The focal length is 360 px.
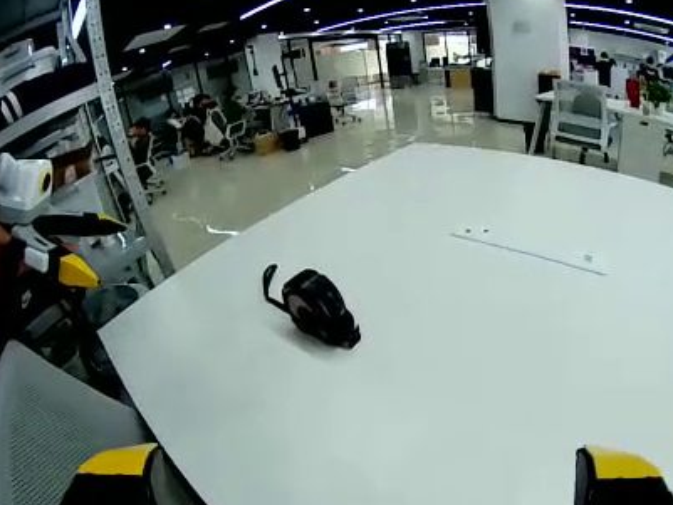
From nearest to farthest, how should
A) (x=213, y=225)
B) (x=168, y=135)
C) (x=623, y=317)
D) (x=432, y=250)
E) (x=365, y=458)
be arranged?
1. (x=365, y=458)
2. (x=623, y=317)
3. (x=432, y=250)
4. (x=213, y=225)
5. (x=168, y=135)

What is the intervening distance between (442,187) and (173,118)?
6.11 meters

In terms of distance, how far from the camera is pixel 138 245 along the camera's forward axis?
3.430 feet

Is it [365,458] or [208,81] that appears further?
[208,81]

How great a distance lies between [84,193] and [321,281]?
1.13 m

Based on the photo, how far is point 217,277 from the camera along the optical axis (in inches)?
25.97

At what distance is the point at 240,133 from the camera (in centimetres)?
514.2

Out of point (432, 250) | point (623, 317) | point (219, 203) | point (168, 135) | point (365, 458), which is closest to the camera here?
point (365, 458)

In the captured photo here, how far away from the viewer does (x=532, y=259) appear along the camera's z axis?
1.727 feet

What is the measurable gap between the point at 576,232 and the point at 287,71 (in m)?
6.25

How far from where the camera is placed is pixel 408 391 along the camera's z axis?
14.19 inches

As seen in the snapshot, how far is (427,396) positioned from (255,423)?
7.54 inches

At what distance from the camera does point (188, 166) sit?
5.27 metres

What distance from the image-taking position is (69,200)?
100.1 cm

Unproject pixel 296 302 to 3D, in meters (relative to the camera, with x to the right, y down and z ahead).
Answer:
(-0.051, 0.063, 0.449)

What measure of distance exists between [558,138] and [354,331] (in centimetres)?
271.4

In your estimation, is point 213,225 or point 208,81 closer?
point 213,225

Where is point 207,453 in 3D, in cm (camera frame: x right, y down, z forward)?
(-14.6, 21.5, 32.7)

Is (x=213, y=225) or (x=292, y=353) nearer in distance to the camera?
(x=292, y=353)

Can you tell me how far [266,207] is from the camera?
3094 mm

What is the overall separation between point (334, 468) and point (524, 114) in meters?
5.33

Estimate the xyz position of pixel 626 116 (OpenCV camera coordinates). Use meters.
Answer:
(2.334, -1.206, 2.050)

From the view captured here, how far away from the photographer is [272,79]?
5.70 metres
